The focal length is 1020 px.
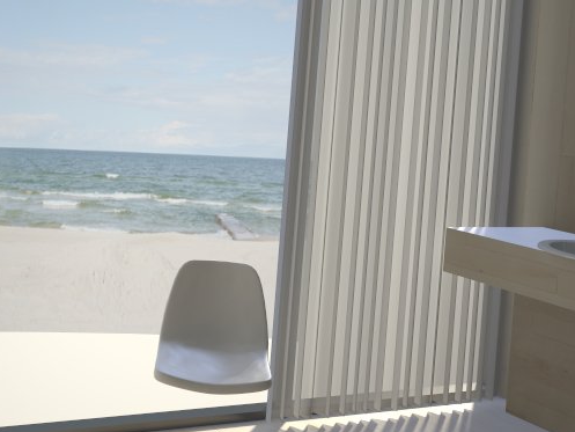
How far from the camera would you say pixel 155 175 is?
46.5ft

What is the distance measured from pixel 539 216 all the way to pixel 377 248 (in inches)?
32.8

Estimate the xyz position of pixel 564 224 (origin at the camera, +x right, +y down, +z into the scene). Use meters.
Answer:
(1.14, 0.02, 4.41)

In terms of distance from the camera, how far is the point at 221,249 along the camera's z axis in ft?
47.8

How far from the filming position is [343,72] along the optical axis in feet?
13.0

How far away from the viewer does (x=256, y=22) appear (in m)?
14.2

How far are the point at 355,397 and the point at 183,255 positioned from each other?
410 inches

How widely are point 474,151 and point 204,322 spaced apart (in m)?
1.46

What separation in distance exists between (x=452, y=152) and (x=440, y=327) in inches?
28.6

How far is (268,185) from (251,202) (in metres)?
0.34

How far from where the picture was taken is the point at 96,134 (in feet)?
45.4

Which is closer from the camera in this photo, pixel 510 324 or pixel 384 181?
pixel 384 181

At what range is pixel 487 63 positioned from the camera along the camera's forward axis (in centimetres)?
433

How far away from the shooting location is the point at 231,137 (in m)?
14.4

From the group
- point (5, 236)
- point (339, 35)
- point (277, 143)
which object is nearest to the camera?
point (339, 35)

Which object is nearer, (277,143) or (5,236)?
(5,236)

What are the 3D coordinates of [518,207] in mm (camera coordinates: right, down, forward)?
(980, -42, 4496)

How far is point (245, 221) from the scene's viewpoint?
14.6m

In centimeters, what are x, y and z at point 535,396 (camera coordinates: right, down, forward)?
(99, 72, 439)

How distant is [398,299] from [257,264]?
10.5 m

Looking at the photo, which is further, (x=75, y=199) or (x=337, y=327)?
(x=75, y=199)

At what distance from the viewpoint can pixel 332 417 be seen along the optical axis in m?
4.21

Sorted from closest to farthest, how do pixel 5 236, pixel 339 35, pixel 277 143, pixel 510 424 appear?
pixel 339 35
pixel 510 424
pixel 5 236
pixel 277 143
